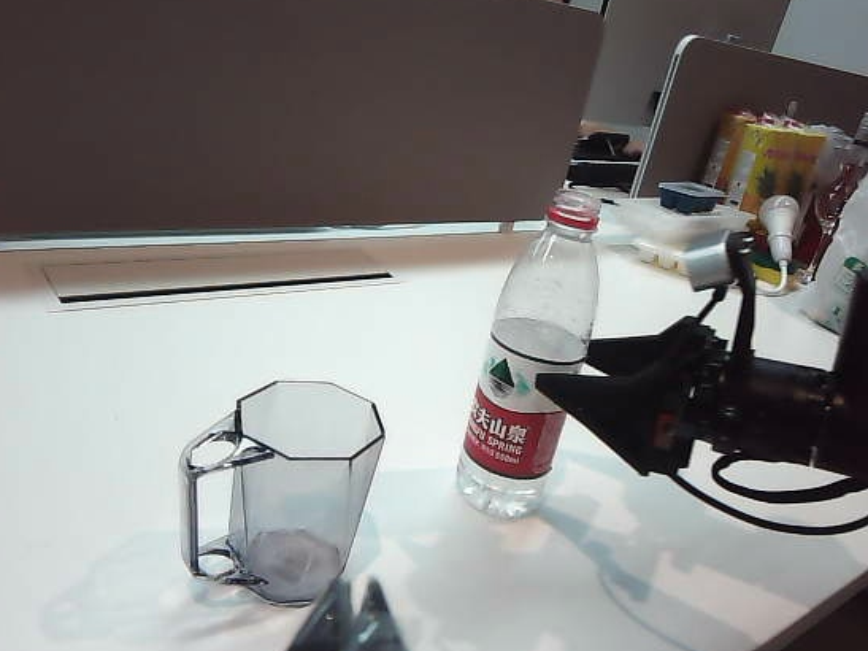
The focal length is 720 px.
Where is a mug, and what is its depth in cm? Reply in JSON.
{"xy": [305, 442], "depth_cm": 41.6}
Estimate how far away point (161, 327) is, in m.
0.673
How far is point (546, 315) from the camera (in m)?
0.450
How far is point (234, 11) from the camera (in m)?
0.776
